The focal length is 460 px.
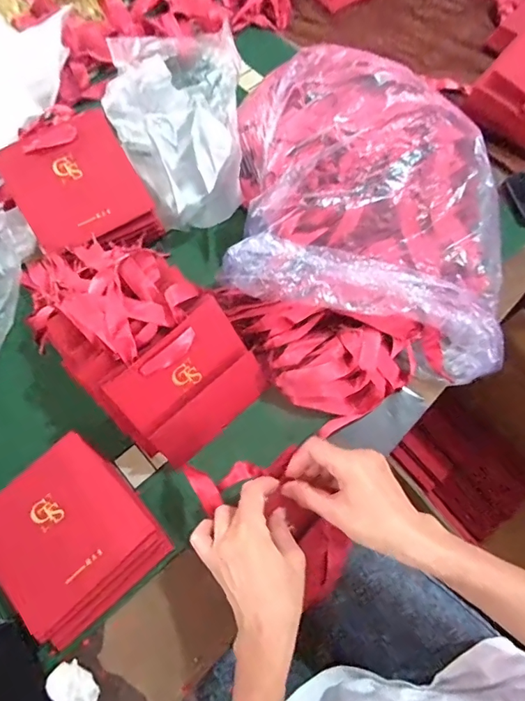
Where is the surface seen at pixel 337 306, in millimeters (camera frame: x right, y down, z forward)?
(79, -45, 489)

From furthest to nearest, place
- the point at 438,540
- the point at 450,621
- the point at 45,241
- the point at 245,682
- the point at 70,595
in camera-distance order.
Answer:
1. the point at 45,241
2. the point at 450,621
3. the point at 70,595
4. the point at 438,540
5. the point at 245,682

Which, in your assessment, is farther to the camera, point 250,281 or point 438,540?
point 250,281

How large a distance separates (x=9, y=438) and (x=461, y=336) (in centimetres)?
51.6

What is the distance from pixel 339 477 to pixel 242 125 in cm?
41.2

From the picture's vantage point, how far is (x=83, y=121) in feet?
1.808

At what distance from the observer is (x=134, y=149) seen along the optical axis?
617 mm

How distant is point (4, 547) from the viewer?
425 millimetres

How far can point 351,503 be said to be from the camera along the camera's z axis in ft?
1.261

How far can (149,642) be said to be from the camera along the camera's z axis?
0.640m

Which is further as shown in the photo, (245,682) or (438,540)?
(438,540)

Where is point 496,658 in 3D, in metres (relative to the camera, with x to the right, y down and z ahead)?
(0.246, 0.325, 0.467)

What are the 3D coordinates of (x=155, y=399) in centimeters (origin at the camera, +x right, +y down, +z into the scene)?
(-10.7, 4.9, 44.7)

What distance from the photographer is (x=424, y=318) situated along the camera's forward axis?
0.478 metres

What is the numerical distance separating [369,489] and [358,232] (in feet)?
0.917

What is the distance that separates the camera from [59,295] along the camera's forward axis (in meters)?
0.448

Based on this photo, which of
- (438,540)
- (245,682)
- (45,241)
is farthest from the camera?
(45,241)

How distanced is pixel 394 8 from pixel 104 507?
2.823ft

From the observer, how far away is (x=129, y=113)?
625 mm

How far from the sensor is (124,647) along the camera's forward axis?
0.623m

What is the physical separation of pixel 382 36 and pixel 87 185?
1.733ft

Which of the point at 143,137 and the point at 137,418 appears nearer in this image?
the point at 137,418

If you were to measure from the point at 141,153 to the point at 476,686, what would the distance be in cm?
72.2
